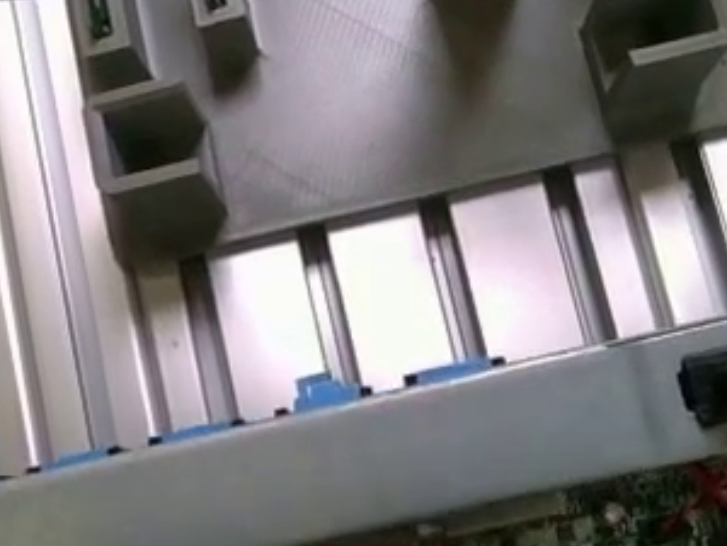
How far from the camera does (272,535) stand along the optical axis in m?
0.118

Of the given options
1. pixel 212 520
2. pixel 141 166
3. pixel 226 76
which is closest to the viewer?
pixel 212 520

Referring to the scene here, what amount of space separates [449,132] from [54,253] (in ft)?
0.436

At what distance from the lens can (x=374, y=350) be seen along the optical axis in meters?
0.297

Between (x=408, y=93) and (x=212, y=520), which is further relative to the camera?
(x=408, y=93)

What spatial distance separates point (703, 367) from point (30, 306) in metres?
0.236

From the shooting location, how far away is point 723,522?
0.261 meters

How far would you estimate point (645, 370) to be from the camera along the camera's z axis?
0.122m

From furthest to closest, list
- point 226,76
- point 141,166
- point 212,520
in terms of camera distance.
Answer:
1. point 226,76
2. point 141,166
3. point 212,520

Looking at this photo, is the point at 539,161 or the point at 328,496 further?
the point at 539,161

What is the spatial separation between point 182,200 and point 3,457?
0.330 feet

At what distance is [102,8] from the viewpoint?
0.295m

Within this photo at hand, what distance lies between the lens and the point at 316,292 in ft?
0.992

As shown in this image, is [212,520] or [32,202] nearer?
[212,520]

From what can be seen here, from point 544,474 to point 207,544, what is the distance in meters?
0.043

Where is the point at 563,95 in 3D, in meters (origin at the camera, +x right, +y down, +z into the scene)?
(0.062, -0.054, 0.309)

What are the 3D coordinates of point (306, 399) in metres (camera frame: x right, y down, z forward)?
(-0.010, 0.021, 0.159)

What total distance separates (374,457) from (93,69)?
0.695 ft

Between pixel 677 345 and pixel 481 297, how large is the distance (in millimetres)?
176

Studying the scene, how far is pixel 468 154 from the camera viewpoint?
1.005 feet

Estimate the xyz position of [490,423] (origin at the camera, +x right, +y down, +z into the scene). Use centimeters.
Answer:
(1.6, 1.9, 12.1)

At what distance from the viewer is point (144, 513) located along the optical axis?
11.9 cm

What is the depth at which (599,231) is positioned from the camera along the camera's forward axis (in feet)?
0.998
